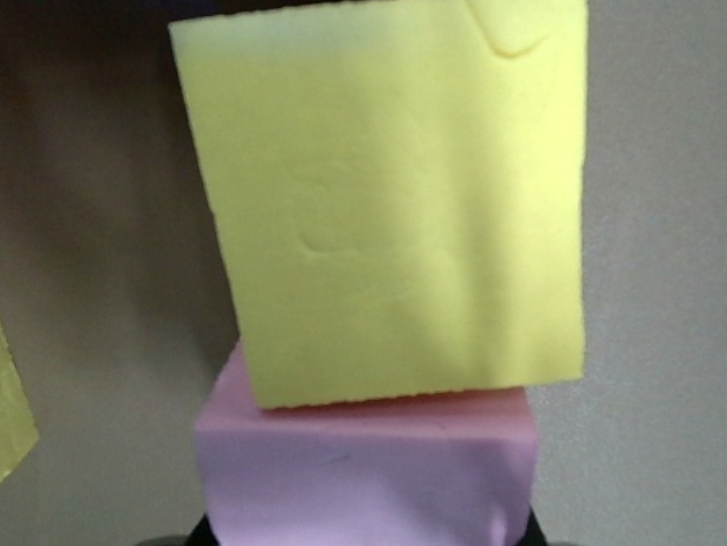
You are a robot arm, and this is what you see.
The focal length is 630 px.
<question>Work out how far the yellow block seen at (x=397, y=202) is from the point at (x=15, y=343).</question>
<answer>About 13.0 cm.</answer>
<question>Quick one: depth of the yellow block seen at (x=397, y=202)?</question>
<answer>About 9.7 cm.</answer>
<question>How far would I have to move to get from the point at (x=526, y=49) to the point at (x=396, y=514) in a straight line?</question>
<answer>About 8.2 cm.</answer>
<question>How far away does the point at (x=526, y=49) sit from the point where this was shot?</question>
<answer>About 8.8 cm.</answer>
